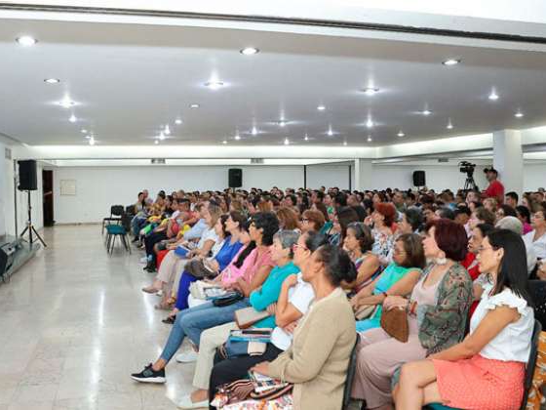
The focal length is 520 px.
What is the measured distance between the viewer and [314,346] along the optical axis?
217 centimetres

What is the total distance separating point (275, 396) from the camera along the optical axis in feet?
7.79

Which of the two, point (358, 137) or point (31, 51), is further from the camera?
point (358, 137)

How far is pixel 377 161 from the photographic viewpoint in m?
18.3

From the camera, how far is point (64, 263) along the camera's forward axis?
918 centimetres

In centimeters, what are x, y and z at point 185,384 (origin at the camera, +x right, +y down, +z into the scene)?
(-61, 125, 359)

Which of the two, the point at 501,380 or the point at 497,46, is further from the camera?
the point at 497,46

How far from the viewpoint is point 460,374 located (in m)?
2.31

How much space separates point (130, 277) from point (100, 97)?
9.20ft

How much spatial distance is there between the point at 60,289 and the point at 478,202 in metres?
5.68

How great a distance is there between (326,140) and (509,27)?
11185 mm

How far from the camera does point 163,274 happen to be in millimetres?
6187

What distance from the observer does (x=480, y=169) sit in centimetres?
2374

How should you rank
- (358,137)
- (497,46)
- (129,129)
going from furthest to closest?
1. (358,137)
2. (129,129)
3. (497,46)

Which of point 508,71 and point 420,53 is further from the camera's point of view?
point 508,71

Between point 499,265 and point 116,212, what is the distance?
13497 millimetres

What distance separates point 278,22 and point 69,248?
1022cm

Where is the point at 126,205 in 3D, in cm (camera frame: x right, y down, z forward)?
(-555, 2, 1923)

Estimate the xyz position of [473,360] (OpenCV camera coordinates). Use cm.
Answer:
(88, 69, 235)

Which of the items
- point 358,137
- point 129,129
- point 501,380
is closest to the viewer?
point 501,380

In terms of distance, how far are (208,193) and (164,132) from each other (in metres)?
3.10

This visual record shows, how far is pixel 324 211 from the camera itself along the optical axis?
23.5 ft

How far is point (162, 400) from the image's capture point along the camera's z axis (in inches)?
131
